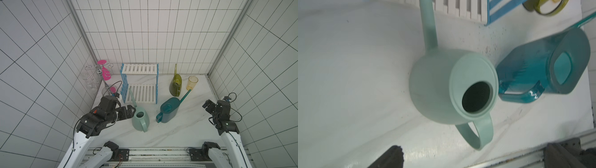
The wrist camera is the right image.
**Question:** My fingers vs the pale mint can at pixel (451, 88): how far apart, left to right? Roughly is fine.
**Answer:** 2 centimetres left

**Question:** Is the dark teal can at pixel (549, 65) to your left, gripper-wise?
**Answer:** no

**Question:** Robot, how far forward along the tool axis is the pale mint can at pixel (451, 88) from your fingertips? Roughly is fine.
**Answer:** 9 centimetres

